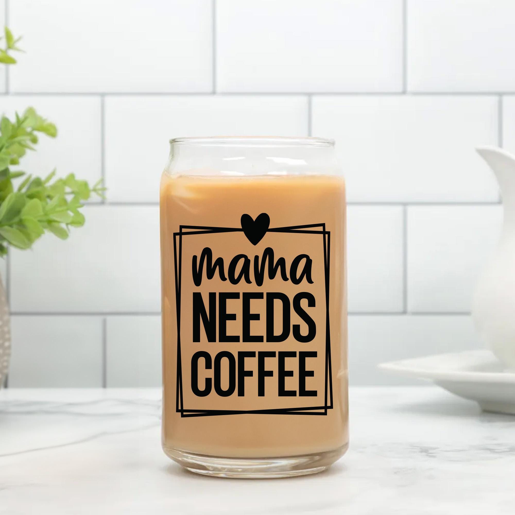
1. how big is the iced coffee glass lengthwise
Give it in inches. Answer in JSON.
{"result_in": 5.3}
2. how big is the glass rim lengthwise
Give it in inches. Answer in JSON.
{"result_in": 2.6}
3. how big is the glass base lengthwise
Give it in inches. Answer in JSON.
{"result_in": 2.7}
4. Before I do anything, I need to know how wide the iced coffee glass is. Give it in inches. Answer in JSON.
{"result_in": 2.8}
